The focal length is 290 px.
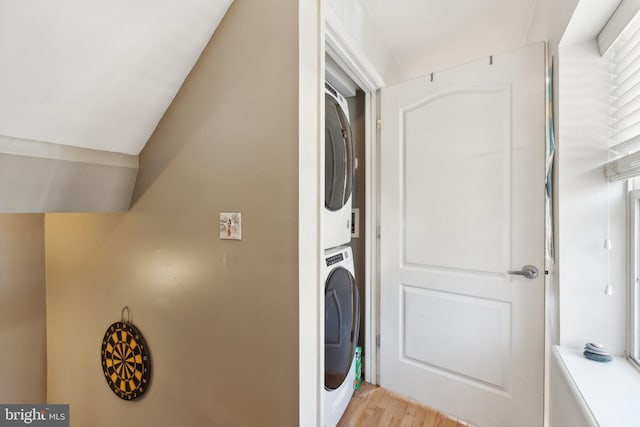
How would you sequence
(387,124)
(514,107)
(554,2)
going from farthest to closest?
(387,124) > (514,107) > (554,2)

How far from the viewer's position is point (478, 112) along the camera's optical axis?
159 cm

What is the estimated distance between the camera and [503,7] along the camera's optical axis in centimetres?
165

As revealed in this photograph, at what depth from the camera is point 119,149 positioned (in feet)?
4.33

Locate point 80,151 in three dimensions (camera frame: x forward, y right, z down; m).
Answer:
(1.20, -1.01, -0.26)

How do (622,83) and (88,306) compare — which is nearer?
(622,83)

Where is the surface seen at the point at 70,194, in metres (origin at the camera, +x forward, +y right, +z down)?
(1.25, -1.10, -0.08)

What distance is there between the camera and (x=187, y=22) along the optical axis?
106 cm

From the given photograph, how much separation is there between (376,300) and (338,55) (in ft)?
5.09

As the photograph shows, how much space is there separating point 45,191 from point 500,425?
8.16 feet

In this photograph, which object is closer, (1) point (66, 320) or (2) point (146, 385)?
(2) point (146, 385)

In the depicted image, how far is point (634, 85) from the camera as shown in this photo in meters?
0.99

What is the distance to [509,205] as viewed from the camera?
4.93ft

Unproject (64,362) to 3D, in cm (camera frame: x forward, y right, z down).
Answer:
(176, -158, 92)

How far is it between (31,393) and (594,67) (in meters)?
3.52

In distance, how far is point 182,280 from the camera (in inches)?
50.1

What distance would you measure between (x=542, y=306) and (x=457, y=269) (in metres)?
0.41

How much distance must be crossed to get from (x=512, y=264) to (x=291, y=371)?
125 cm

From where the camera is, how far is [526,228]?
4.77 feet

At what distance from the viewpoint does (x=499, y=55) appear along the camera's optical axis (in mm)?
1526

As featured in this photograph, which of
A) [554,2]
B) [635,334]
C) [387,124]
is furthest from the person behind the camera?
[387,124]

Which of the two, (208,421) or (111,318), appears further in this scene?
(111,318)

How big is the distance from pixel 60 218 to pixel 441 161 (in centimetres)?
233
